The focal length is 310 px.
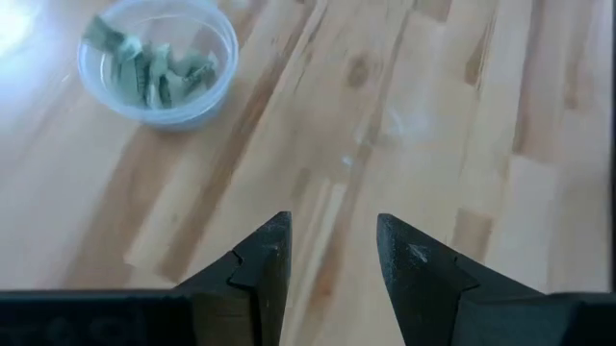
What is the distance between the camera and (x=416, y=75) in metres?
0.299

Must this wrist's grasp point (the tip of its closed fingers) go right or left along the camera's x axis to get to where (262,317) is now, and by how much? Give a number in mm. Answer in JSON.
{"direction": "left", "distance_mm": 20}

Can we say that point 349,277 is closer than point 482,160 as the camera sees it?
Yes

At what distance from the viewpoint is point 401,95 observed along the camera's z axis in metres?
0.289

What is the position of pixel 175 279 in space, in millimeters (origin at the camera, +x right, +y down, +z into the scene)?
(-94, 72, 216)

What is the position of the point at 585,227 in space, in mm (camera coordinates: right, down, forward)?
(239, 45, 268)

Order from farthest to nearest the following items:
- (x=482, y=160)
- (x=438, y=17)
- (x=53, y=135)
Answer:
(x=438, y=17)
(x=482, y=160)
(x=53, y=135)

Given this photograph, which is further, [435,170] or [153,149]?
[435,170]

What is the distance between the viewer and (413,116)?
0.927ft

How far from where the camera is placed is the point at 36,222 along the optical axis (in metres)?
0.217

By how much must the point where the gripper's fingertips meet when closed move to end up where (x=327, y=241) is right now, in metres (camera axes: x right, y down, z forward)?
(0.003, 0.031, 0.128)

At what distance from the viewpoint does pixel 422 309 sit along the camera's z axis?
0.240ft

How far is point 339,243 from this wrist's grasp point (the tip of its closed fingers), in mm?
133

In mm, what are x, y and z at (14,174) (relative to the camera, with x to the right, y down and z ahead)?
(-216, -1, 225)

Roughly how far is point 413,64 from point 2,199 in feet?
1.156

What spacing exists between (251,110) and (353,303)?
0.174 metres

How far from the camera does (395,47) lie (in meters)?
0.307

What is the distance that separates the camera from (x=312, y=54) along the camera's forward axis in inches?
11.47

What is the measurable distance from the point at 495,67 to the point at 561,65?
0.082 metres

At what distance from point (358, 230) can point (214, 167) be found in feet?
0.404

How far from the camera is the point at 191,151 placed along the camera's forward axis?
247 millimetres

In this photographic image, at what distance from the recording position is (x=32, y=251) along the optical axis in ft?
0.691

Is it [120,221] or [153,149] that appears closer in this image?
[120,221]

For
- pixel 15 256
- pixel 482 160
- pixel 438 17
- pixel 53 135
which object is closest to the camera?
pixel 15 256

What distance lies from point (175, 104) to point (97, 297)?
0.798ft

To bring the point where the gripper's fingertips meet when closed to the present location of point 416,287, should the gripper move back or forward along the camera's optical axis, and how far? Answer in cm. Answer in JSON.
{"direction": "back", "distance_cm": 3.4}

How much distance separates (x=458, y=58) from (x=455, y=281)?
312 millimetres
